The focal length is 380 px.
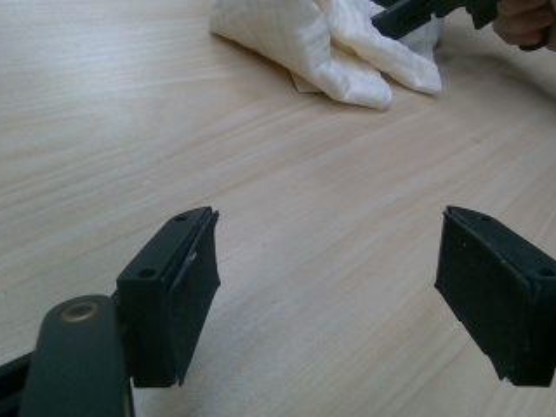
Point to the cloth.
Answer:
[332, 46]

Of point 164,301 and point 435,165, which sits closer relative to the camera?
point 164,301

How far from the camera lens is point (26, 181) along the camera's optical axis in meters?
0.15

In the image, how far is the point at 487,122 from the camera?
261 mm

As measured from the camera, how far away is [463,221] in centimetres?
8.7

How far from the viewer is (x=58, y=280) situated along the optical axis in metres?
0.13

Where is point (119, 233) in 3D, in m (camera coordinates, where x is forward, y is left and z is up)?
(0.147, 0.061, -0.010)

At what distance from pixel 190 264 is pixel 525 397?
15.3 cm

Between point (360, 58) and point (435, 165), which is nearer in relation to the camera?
point (435, 165)

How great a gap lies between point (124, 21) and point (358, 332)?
213mm

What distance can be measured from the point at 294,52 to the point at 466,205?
0.13 m

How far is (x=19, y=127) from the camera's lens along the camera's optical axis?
0.536 feet

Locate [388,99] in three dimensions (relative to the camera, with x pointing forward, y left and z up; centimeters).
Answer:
(23.8, -7.1, 6.9)

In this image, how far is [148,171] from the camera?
167 mm

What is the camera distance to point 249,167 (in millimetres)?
183

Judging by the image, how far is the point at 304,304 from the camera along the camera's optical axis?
0.15 metres

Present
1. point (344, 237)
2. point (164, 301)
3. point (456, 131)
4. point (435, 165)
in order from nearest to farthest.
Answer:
1. point (164, 301)
2. point (344, 237)
3. point (435, 165)
4. point (456, 131)

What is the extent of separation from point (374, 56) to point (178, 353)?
0.24m
